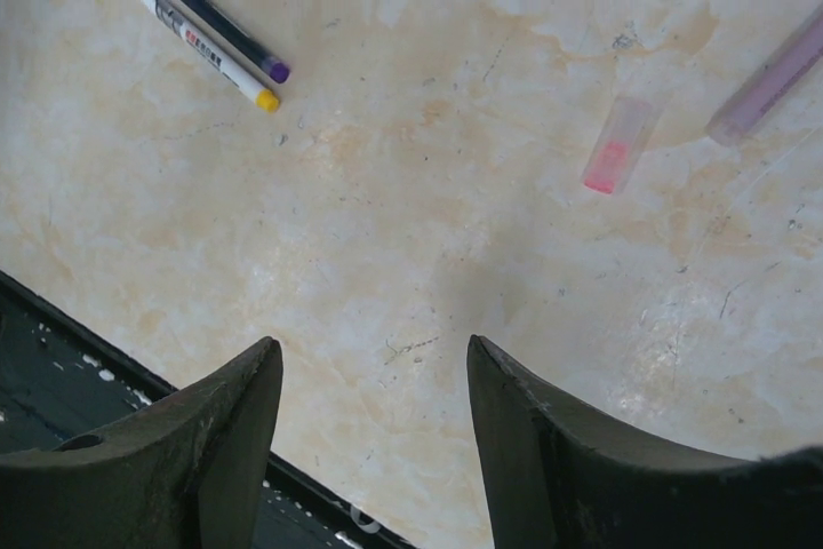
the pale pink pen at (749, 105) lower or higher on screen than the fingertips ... Higher
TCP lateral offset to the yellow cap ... Left by 0.058 m
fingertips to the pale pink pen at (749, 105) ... 0.181 m
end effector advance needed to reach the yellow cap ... 0.156 m
